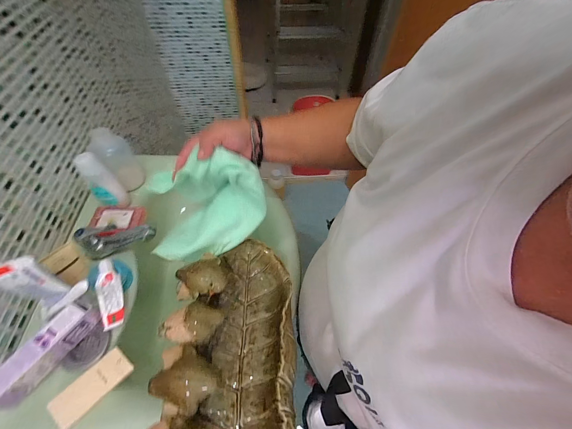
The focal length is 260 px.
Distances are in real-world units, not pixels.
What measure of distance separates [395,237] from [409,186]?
0.04 m

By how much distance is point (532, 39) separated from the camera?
152mm

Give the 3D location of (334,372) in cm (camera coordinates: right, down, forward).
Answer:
(5.5, 18.2, 29.7)

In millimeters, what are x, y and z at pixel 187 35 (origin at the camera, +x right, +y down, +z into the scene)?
(-336, -613, 884)

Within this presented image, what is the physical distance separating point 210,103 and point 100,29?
51.8cm

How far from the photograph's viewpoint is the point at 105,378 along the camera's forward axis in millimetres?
326

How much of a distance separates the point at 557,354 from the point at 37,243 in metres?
0.57

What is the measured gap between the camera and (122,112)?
0.63 m

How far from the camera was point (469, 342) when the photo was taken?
0.15 m

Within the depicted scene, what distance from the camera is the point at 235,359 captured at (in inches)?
13.56

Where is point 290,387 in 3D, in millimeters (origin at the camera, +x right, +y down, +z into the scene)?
(5, 206, 308)

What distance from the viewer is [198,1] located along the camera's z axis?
0.82m

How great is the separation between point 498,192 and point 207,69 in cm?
107.5

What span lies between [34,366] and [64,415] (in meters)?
0.07

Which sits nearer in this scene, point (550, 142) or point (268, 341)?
point (550, 142)

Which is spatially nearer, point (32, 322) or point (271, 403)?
point (271, 403)

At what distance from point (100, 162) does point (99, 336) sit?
268 millimetres

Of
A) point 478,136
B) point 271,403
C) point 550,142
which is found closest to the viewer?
point 550,142

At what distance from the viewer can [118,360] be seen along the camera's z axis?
1.116 feet

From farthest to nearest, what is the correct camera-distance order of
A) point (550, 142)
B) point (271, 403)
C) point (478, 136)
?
point (271, 403) → point (478, 136) → point (550, 142)

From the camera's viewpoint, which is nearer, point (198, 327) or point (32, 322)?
point (198, 327)

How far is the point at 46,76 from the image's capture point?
0.42 metres

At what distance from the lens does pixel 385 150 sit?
22.3 cm
